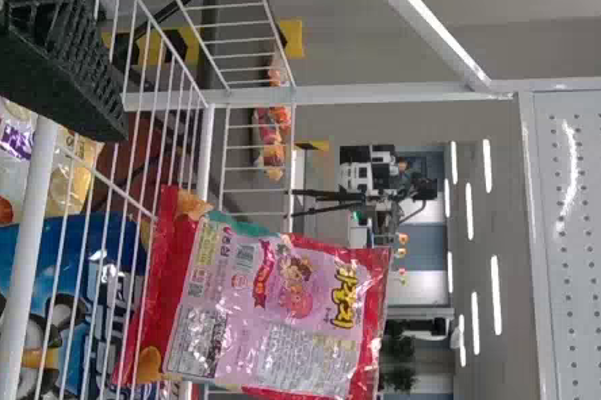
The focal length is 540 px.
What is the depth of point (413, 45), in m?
2.014
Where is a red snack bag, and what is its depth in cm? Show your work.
Position in the image: (270, 315)
Endpoints: (150, 286), (383, 325)
Apparent span = sqrt((383 - 150)**2 + (325 - 286)**2) = 236 px
True span ~ 22.0 cm
Depth = focal length * true span / apparent span = 540 * 22.0 / 236 = 50.3 cm
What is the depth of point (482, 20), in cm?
185.5
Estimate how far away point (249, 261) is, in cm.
46.7
